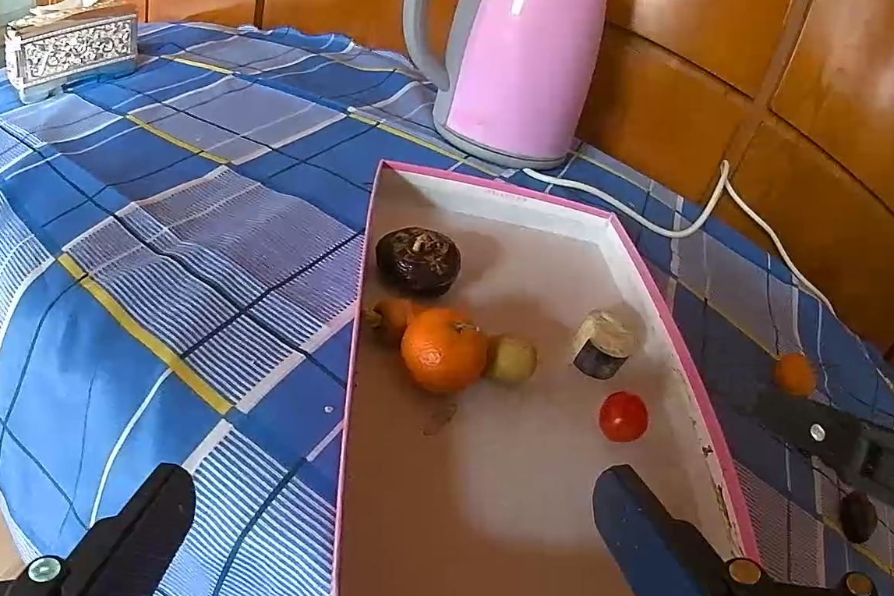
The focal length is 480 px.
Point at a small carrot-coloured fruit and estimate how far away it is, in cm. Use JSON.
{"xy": [793, 371], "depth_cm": 27.7}
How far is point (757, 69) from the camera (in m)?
0.365
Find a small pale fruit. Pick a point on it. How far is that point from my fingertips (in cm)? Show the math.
Where the fingertips would meet: at (392, 450), depth ≈ 13.1 cm
Small pale fruit: at (511, 357), depth ≈ 21.7 cm
Forward = object depth - fingertip depth = 21.7 - 13.1 = 8.6 cm
Right of the fingertips ≈ 5.5 cm
Down from the fingertips ≈ -2.0 cm
Distance = √(forward² + right² + down²) = √(8.6² + 5.5² + (-2.0)²) = 10.4 cm
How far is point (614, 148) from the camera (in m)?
0.518
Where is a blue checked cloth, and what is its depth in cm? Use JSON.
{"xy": [143, 248], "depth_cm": 25.4}
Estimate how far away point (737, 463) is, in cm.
22.9
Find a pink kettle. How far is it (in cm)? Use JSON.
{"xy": [511, 79], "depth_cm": 36.4}
